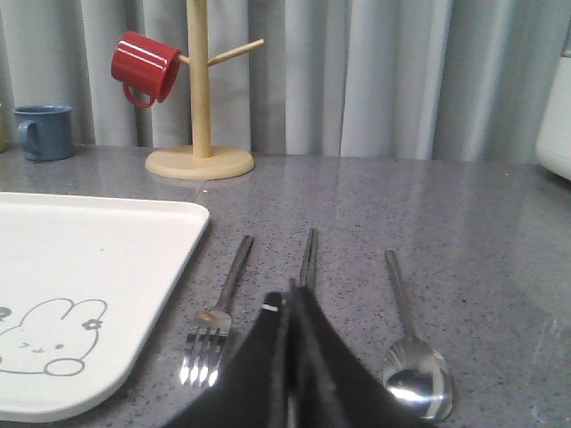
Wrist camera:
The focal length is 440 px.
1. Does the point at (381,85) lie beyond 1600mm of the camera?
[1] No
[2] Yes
1
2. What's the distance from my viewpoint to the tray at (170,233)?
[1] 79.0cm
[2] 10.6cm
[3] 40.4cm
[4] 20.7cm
3
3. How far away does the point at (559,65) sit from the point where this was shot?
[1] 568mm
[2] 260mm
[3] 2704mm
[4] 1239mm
1
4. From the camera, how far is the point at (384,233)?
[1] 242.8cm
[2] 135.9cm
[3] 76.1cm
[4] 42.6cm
4
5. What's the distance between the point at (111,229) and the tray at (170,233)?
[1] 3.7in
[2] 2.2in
2
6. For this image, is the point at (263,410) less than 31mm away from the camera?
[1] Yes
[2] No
2
